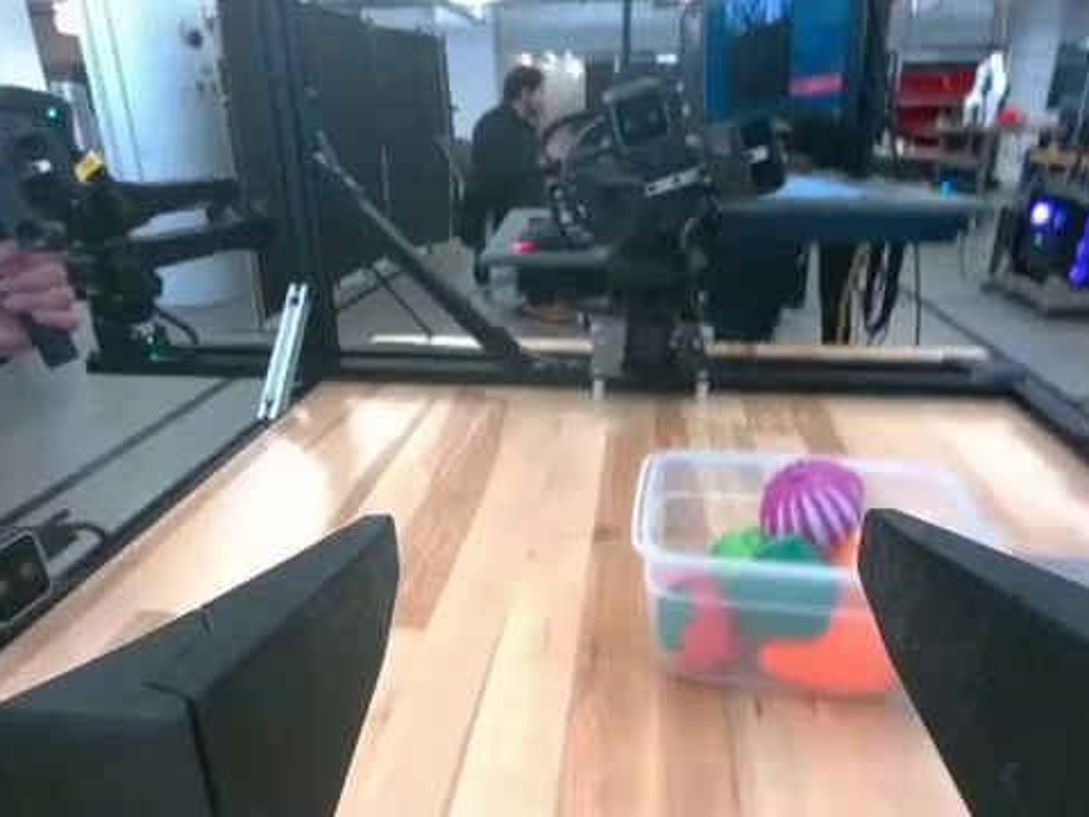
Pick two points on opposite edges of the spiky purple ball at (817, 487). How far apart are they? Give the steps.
Real size ≈ 4.3 cm
Opposite edges: (802, 534), (827, 460)
Size in the image = √((827 − 802)² + (534 − 460)²) = 78 px
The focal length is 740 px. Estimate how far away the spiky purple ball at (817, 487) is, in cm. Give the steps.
Distance = focal length × real size / size in the image = 740 × 4.3 / 78 = 40.8 cm
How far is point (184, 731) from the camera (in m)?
0.057
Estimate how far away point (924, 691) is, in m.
0.090
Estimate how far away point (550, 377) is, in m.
0.787
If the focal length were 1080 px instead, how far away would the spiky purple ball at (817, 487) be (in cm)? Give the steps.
Distance = focal length × real size / size in the image = 1080 × 4.3 / 78 = 59.5 cm
